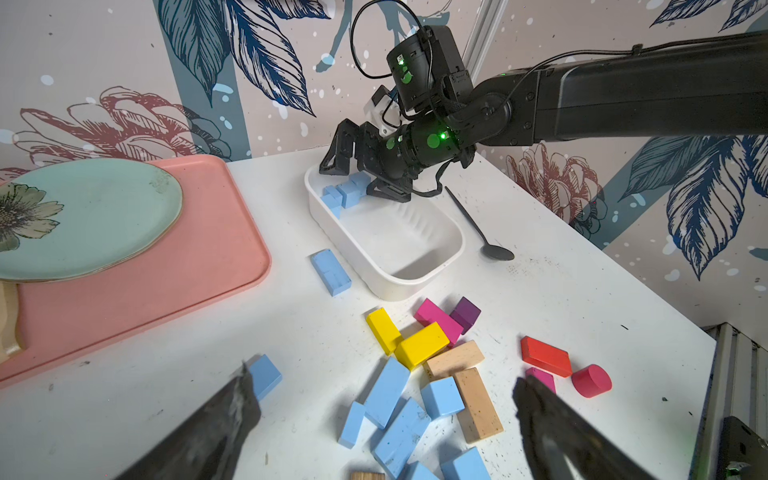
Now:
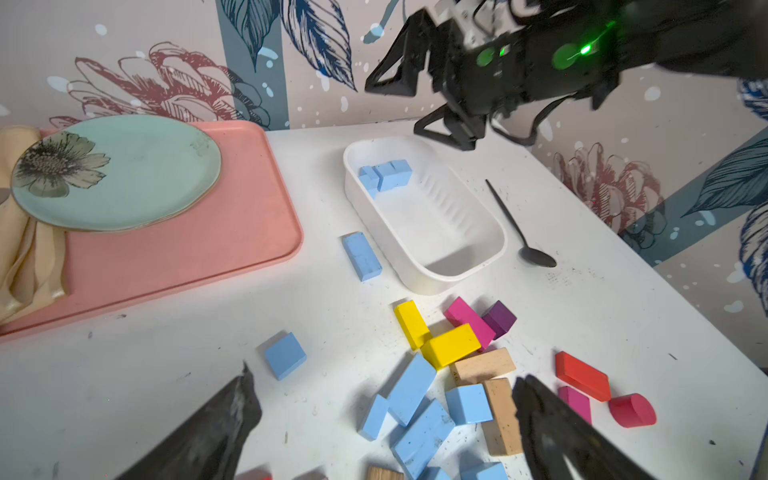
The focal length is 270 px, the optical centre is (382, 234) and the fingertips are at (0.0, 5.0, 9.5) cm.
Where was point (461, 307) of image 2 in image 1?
[430, 307]
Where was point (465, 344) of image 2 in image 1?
[434, 342]
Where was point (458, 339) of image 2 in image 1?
[427, 338]
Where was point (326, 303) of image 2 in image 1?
[299, 321]
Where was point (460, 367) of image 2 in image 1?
[432, 364]
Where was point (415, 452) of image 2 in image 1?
[394, 451]
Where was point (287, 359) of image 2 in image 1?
[262, 381]
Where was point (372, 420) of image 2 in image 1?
[350, 427]
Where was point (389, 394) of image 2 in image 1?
[365, 399]
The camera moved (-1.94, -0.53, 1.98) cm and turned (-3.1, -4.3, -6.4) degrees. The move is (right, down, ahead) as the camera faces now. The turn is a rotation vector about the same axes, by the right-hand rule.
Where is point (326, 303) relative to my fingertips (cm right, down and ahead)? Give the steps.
In image 1: (299, 321)
Lens distortion: small
Corrected for the turn = (299, 321) rotated by (3.1, 4.3, 6.4) degrees = (314, 295)
Parallax in x = 314 − 326 = -12 px
Pixels from centre = 314 − 382 = -68 px
Depth = (focal length × move right − pixels from centre × move ahead) / parallax = (270 × (-1.94) − (-68) × 1.98) / (-12) = (-523.8 − (-134.64)) / (-12) = -389.16 / (-12) = 32.4 cm
Right of the camera ≈ -6.7 cm
Down from the camera ≈ 7.8 cm
Offset = (right, down, depth) − fingertips = (-6.7, 7.8, 32.4) − (0.0, 5.0, 9.5) = (-6.7, 2.8, 22.9) cm
Between the fingers? no
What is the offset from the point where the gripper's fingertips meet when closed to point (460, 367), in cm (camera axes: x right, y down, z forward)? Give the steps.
In image 1: (432, 364)
Lens distortion: small
Corrected for the turn = (432, 364) rotated by (3.1, 4.3, 6.4) degrees = (438, 354)
Parallax in x = 438 − 460 = -22 px
Pixels from centre = 438 − 382 = 56 px
Depth = (focal length × move right − pixels from centre × move ahead) / parallax = (270 × (-1.94) − 56 × 1.98) / (-22) = (-523.8 − 110.88) / (-22) = -634.68 / (-22) = 28.8 cm
Right of the camera ≈ 8.4 cm
Down from the camera ≈ 13.4 cm
Offset = (right, down, depth) − fingertips = (8.4, 13.4, 28.8) − (0.0, 5.0, 9.5) = (8.4, 8.4, 19.3) cm
Between the fingers? no
